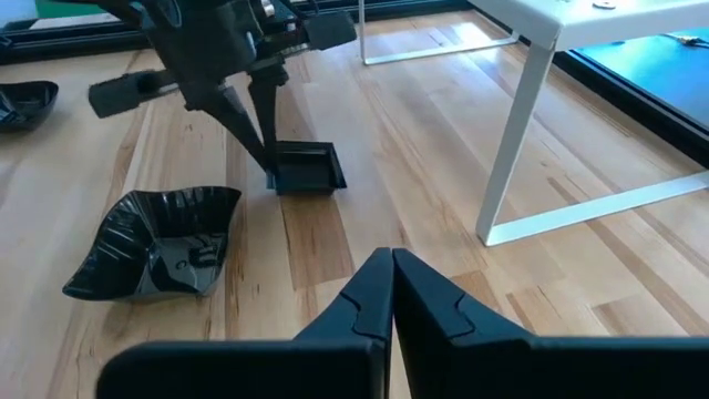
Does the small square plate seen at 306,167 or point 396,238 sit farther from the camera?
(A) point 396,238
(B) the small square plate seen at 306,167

(B) the small square plate seen at 306,167

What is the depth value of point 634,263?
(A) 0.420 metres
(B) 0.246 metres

(B) 0.246 metres

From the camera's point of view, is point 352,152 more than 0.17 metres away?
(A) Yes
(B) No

(A) Yes

